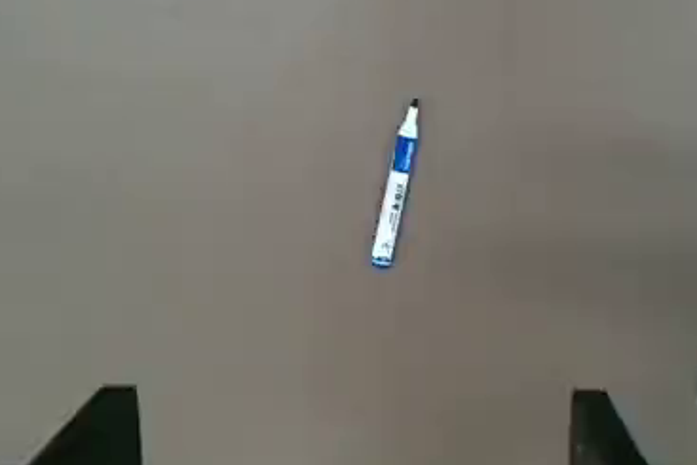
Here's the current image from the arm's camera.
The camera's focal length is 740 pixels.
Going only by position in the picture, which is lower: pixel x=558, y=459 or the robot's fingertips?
Pixel x=558, y=459
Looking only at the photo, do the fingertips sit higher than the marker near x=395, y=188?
No
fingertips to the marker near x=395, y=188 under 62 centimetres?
Yes
